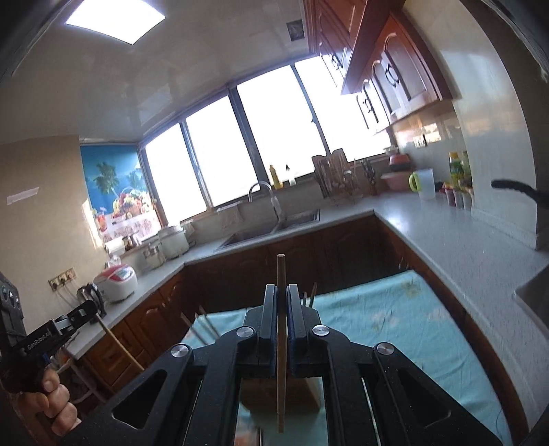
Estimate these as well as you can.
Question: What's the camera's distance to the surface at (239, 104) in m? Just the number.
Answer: 1.81

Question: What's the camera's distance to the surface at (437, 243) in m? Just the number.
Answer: 0.54

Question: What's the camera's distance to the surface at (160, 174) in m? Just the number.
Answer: 2.17

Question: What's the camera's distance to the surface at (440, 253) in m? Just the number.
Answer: 0.49

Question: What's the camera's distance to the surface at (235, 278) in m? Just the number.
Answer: 1.49

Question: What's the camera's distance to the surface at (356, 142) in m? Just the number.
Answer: 1.72

